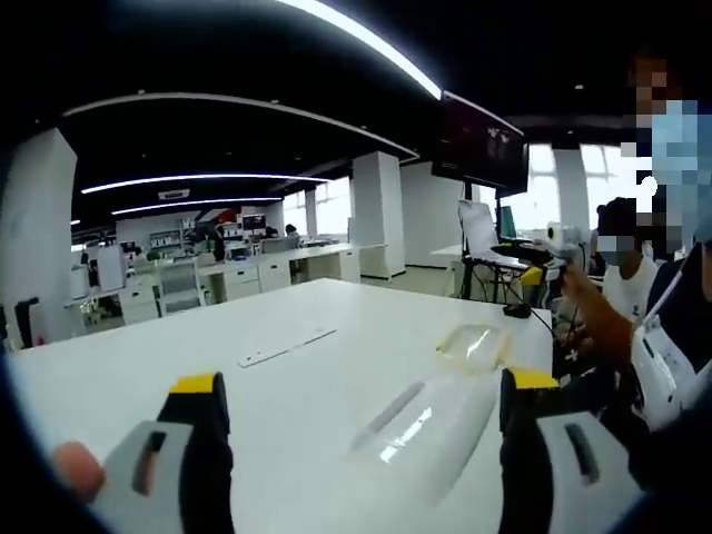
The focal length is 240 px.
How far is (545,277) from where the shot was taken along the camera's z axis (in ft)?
1.057

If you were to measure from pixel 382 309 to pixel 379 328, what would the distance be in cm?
15.8

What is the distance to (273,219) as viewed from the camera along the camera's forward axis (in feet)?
21.754

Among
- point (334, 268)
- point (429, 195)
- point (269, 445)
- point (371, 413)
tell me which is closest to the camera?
point (269, 445)

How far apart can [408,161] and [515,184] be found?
464.6cm

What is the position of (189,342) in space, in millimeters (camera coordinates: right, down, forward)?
(-526, 233, 547)

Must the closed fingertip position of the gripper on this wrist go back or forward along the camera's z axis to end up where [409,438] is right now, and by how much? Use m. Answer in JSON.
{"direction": "forward", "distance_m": 0.136}

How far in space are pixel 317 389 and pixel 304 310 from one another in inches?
18.50

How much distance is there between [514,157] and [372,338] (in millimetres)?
1067

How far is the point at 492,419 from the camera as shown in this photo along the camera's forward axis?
0.260 meters

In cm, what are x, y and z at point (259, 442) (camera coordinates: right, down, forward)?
(-15.1, 26.1, 24.9)

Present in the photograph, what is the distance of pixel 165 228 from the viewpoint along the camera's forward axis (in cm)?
488.7

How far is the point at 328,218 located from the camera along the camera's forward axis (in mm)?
6149

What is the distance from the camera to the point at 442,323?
2.128ft

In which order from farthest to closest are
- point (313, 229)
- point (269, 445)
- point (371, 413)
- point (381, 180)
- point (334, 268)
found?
point (313, 229) > point (381, 180) > point (334, 268) > point (371, 413) > point (269, 445)

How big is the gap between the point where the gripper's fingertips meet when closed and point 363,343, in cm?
47.2

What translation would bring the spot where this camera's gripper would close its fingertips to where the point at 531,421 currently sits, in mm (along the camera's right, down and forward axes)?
(59, 1, -75)

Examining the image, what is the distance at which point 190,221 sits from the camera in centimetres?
543.4

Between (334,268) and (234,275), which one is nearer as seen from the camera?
(234,275)

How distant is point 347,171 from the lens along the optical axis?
5.525 metres

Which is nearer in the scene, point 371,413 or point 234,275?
point 371,413

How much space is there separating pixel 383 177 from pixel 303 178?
2.294 m

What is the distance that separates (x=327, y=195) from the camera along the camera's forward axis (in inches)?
239.40

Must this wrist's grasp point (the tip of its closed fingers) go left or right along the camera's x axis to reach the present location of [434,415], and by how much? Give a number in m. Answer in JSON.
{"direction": "right", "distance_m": 0.116}

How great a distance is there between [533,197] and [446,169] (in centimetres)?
408.4

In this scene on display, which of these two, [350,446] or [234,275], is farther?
[234,275]

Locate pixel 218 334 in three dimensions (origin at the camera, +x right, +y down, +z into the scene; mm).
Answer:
(-456, 218, 625)
